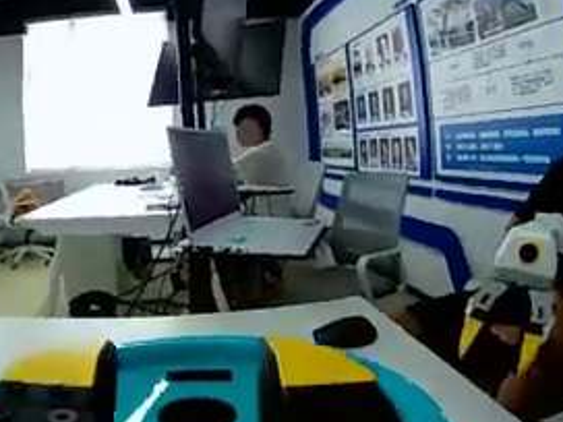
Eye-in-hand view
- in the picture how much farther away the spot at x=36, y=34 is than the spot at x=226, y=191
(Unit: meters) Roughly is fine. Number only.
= 2.8
